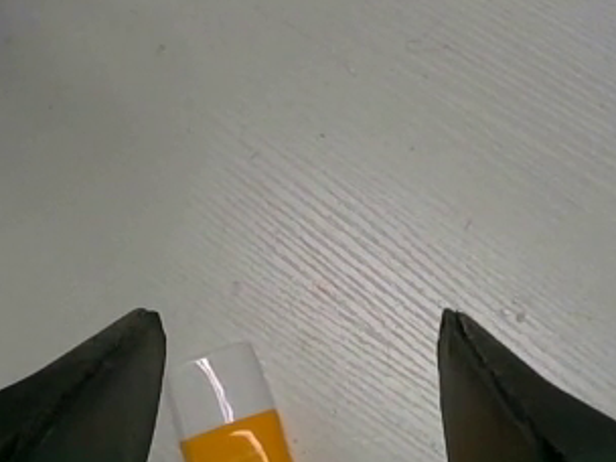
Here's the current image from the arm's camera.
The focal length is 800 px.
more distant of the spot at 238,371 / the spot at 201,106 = The spot at 201,106.
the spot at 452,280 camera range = 30 cm.
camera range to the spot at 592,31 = 33 cm.
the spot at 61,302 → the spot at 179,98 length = 10 cm.
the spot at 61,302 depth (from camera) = 31 cm.
